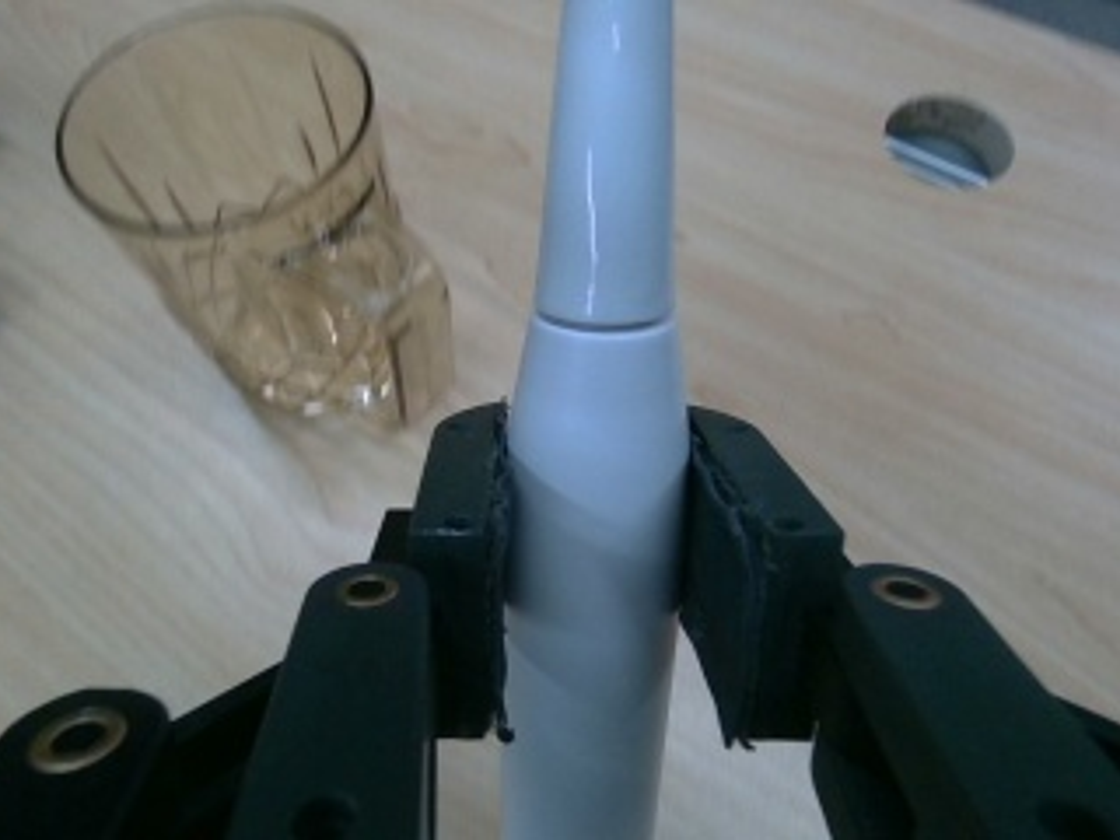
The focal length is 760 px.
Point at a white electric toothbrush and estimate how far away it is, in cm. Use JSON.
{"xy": [600, 428], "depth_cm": 8.4}
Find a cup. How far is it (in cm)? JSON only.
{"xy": [218, 131], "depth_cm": 22.5}
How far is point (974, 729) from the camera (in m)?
0.053
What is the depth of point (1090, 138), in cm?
30.2
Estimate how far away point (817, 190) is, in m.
0.295
